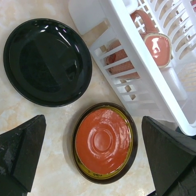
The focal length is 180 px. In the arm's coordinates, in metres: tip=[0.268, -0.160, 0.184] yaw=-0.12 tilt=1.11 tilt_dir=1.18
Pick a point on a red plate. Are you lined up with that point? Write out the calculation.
Red plate: pixel (104, 141)
Going straight down, the gripper lands at: (42, 124)
Offset right in the picture ~ 0.113 m
Offset up in the picture ~ -0.029 m
Picture right, in the arm's axes = (cos(yaw), sin(yaw)) = (cos(-0.12), sin(-0.12)) = (0.993, -0.120)
Picture up, in the arm's axes = (-sin(yaw), cos(yaw)) = (0.120, 0.993)
Move = offset right * picture right + offset up * picture up = 0.113 * (0.993, -0.120) + (-0.029) * (0.120, 0.993) = (0.109, -0.042) m
Target = tip + move = (0.268, -0.160) + (0.109, -0.042) = (0.377, -0.202) m
Distance to move = sqrt(0.109**2 + (-0.042)**2) = 0.117 m
Lined up (within 0.02 m)? 0.117 >= 0.02, so no
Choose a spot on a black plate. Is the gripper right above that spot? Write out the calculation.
Black plate: pixel (47, 61)
Going straight down, the gripper lands at: (42, 124)
Offset right in the picture ~ -0.002 m
Offset up in the picture ~ 0.106 m
Picture right, in the arm's axes = (cos(yaw), sin(yaw)) = (cos(-0.12), sin(-0.12)) = (0.993, -0.120)
Picture up, in the arm's axes = (-sin(yaw), cos(yaw)) = (0.120, 0.993)
Move = offset right * picture right + offset up * picture up = -0.002 * (0.993, -0.120) + 0.106 * (0.120, 0.993) = (0.011, 0.105) m
Target = tip + move = (0.268, -0.160) + (0.011, 0.105) = (0.279, -0.055) m
Distance to move = sqrt(0.011**2 + 0.105**2) = 0.106 m
Lined up (within 0.02 m)? 0.106 >= 0.02, so no
